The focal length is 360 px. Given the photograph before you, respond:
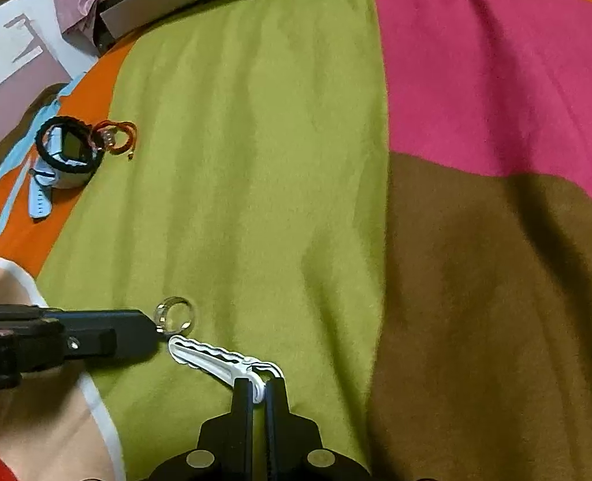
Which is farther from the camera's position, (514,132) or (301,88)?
(301,88)

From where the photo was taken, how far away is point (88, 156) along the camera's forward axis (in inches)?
8.51

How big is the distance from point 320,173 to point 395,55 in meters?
0.083

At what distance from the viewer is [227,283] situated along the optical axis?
0.152 metres

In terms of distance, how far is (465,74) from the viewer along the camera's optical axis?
150 millimetres

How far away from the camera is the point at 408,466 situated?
8.7 centimetres

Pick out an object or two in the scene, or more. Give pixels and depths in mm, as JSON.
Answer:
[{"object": "white hair clip", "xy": [212, 357], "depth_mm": 124}, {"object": "green blanket", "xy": [250, 168], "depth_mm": 171}]

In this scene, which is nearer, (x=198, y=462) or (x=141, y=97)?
(x=198, y=462)

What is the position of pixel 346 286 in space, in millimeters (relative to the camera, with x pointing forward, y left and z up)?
(134, -19, -17)

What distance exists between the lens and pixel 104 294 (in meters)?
0.166

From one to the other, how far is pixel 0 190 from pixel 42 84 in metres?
0.527

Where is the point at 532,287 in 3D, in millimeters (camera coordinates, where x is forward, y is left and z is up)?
(104, -84, -12)

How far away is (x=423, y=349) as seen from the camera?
0.109 m

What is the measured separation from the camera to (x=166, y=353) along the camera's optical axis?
0.441 ft

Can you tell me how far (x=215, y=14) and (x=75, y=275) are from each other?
0.215m

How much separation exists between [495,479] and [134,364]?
0.142 metres

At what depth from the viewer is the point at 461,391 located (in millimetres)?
95

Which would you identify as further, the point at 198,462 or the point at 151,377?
the point at 151,377
